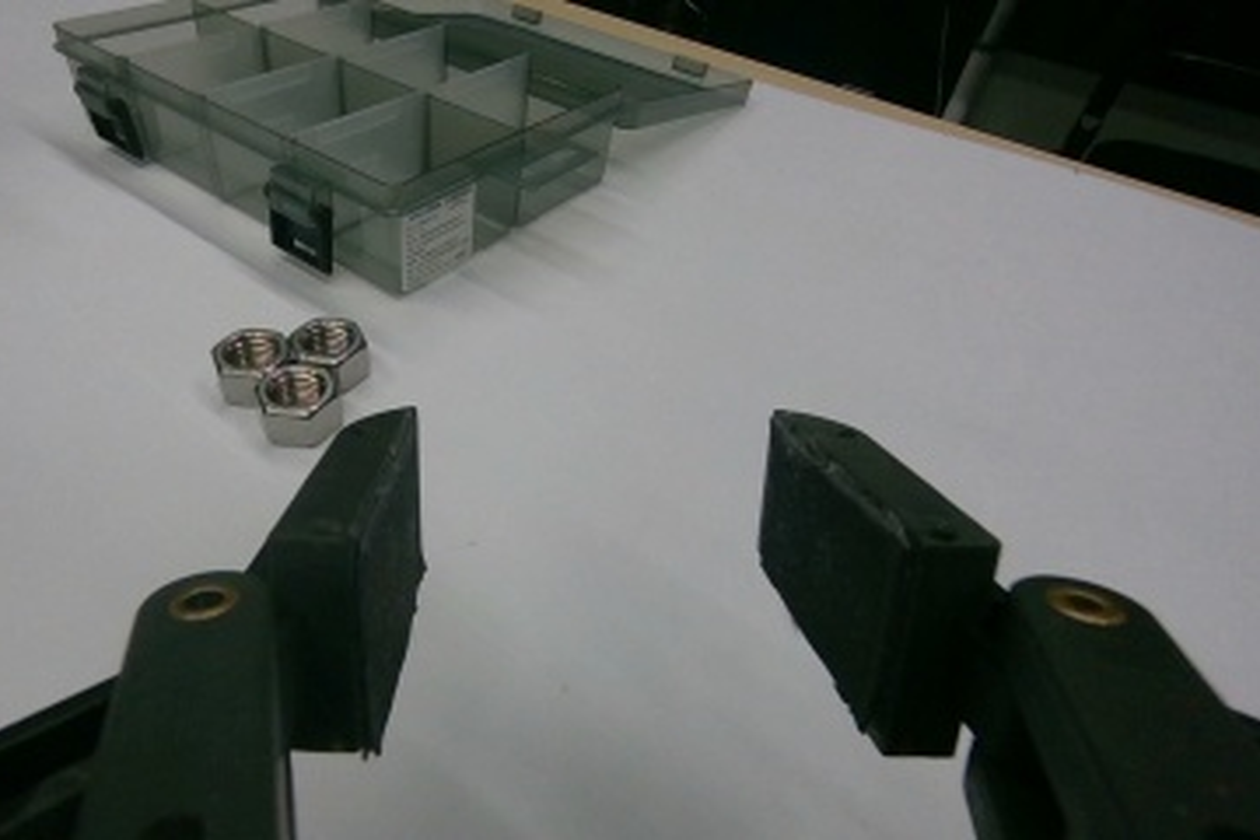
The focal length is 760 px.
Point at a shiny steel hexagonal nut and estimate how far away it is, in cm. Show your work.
Pixel: (299, 386)
Edge pixels: (260, 406), (341, 406)
Span in the image = 341 - 260 = 81 px
Physical span ≈ 2.1 cm
Depth = focal length * physical span / span in the image = 760 * 2.1 / 81 = 19.7 cm
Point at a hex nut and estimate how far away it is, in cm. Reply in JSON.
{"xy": [253, 348], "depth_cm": 21.7}
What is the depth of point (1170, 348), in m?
0.276
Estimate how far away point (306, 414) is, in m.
0.199
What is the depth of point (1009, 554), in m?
0.197
